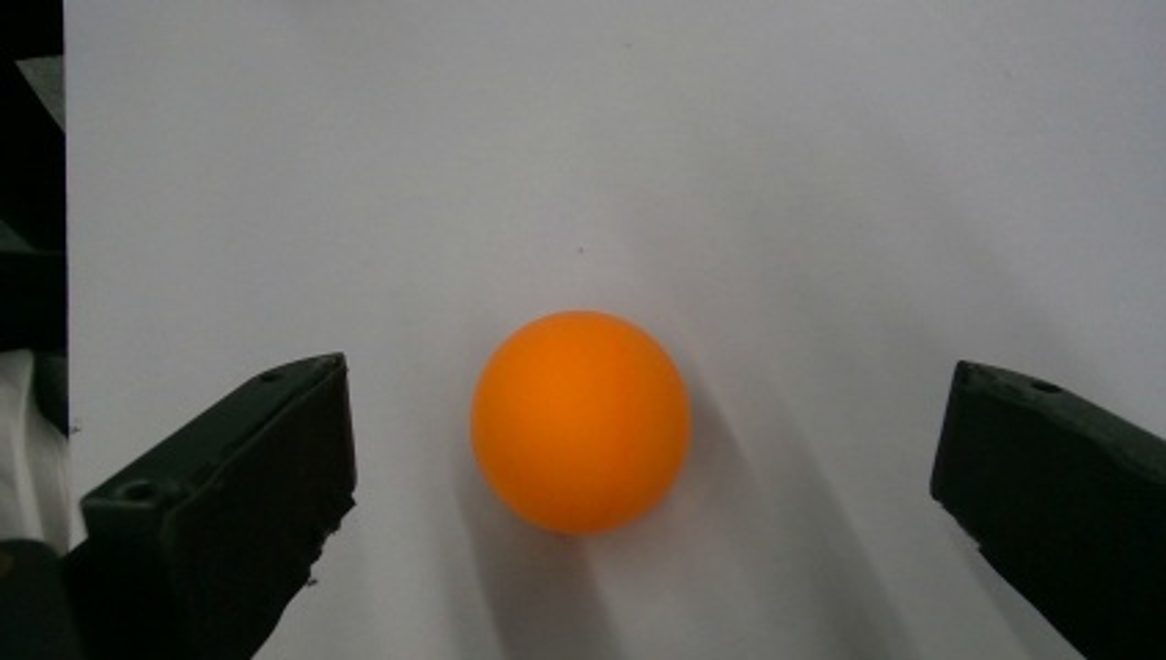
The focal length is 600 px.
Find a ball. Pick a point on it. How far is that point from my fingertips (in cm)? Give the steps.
Where the fingertips would meet: pixel (629, 364), depth ≈ 11.2 cm
Ball: pixel (578, 422), depth ≈ 9.6 cm
Forward = object depth − fingertip depth = 9.6 − 11.2 = -1.6 cm
Right of the fingertips ≈ -0.9 cm
Down from the fingertips ≈ 0.8 cm
Straight-line distance = √(forward² + right² + down²) = √((-1.6)² + (-0.9)² + 0.8²) = 2.0 cm
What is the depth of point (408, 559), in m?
0.124
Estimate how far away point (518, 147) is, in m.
0.168
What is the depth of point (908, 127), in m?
0.157
